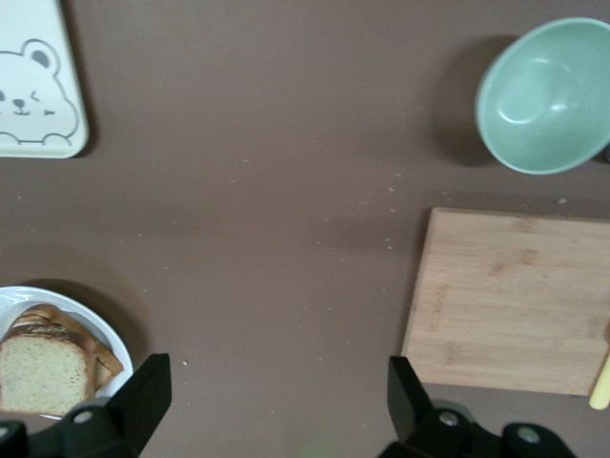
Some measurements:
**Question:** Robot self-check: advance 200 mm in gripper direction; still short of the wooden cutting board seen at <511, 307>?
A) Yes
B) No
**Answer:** A)

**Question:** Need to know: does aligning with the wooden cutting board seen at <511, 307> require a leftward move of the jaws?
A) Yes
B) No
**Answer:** B)

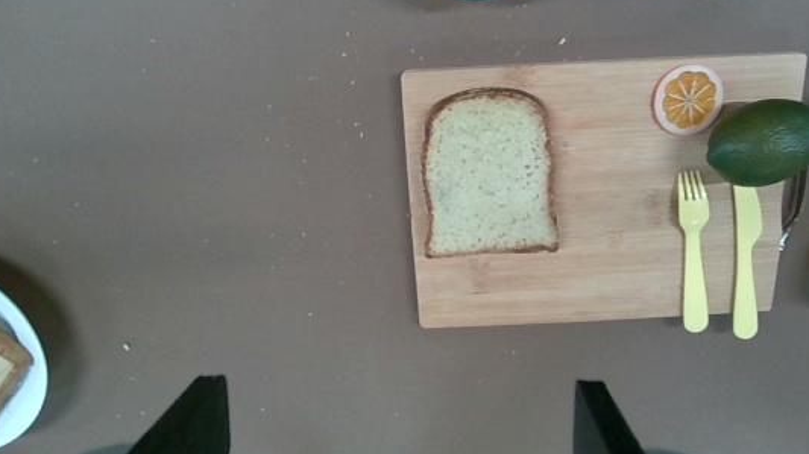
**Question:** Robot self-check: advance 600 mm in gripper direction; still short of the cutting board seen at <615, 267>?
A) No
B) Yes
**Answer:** A)

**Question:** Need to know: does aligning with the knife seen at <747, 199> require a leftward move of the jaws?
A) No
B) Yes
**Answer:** A)

